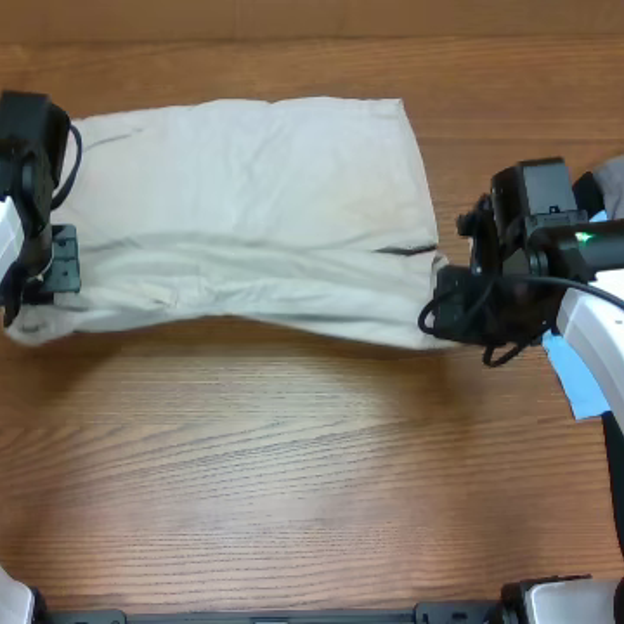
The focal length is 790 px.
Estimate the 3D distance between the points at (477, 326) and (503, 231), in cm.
10.3
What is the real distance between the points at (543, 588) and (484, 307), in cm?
24.2
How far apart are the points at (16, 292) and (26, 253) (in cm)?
7.9
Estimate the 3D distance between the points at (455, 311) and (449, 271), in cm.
3.8
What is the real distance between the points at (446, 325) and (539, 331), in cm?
9.5
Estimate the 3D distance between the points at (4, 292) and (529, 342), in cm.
48.2
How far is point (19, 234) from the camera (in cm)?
55.5
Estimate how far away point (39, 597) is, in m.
0.699
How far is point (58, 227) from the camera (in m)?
0.731
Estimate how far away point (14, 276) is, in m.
0.676
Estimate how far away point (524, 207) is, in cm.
64.0
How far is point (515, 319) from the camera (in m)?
0.673
